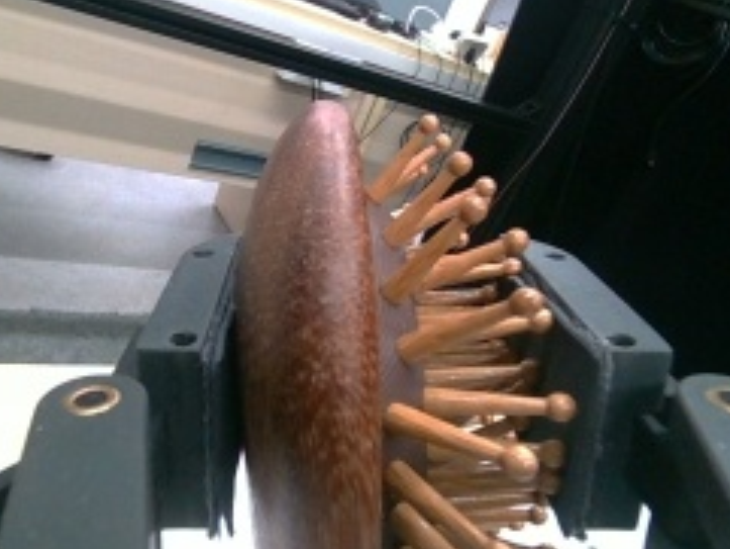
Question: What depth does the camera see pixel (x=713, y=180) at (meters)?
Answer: About 1.29 m.

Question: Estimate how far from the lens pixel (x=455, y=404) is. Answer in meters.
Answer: About 0.09 m.

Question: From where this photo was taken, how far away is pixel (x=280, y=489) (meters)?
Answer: About 0.08 m.

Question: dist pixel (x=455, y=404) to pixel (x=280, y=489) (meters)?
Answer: About 0.03 m.

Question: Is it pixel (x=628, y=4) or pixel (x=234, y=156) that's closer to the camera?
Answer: Pixel (x=628, y=4).

